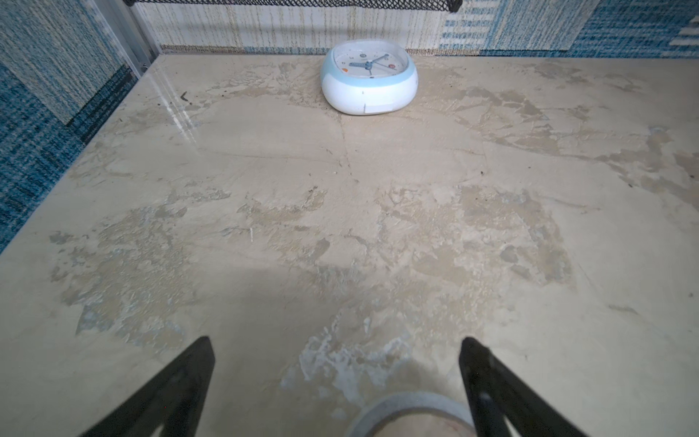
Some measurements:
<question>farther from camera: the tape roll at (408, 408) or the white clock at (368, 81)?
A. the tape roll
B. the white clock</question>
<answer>B</answer>
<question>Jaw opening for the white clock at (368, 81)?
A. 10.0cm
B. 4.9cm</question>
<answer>A</answer>
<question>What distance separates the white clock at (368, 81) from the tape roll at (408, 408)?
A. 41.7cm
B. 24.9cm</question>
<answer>B</answer>
